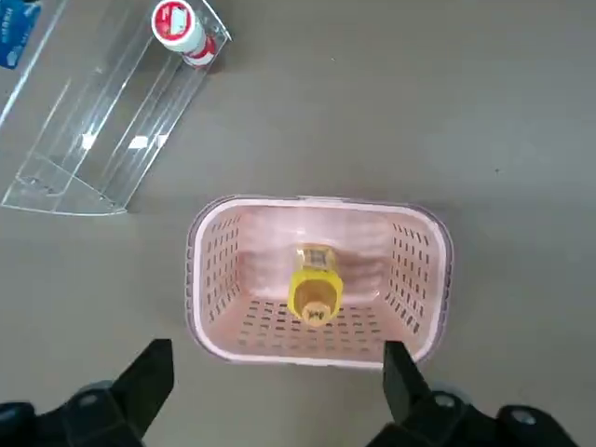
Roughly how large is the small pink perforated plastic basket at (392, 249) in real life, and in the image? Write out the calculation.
Physical span ~ 29.9 cm
Edge pixels: (186, 275), (448, 288)
Apparent span = sqrt((448 - 186)**2 + (288 - 275)**2) = 262 px
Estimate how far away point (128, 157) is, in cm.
56.3
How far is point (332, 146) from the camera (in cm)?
55.8
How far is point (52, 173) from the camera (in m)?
0.560
